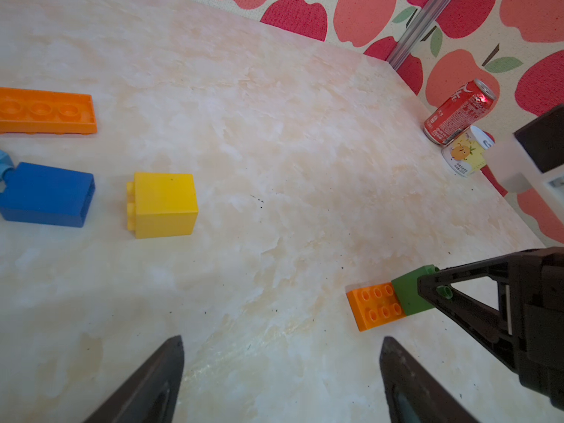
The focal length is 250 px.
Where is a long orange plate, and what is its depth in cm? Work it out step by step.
Position in the image: (36, 110)
Edge pixels: (34, 133), (38, 90)
Size in pixels = √((38 - 34)² + (133 - 90)²) = 43 px
True size ≈ 3.3 cm
Distance from the camera = focal length · true size / size in pixels = 250 · 3.3 / 43 = 19.2 cm
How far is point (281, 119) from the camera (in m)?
0.336
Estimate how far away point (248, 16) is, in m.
0.498
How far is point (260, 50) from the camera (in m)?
0.416
